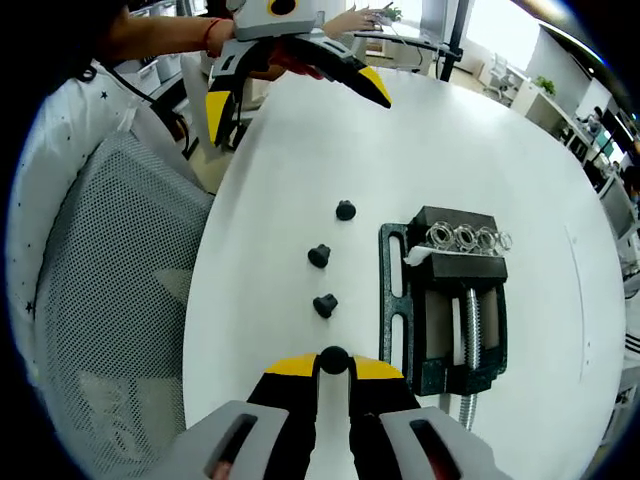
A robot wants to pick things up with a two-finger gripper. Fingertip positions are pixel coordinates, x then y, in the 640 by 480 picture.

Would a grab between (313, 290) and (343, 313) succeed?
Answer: Yes

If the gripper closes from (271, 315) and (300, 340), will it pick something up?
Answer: No

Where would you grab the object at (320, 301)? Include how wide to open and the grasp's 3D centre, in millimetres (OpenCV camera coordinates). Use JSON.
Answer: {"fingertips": [[298, 292], [351, 319]], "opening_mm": 50, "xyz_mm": [-4, 42, 170]}

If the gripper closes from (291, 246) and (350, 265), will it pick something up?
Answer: Yes

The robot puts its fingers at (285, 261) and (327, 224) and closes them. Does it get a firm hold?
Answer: No

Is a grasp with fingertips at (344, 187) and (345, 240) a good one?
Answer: Yes

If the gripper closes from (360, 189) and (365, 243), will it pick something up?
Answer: No

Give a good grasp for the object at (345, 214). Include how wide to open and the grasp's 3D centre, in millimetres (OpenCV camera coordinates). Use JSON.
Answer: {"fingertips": [[330, 193], [362, 233]], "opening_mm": 56, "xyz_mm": [15, -41, 204]}

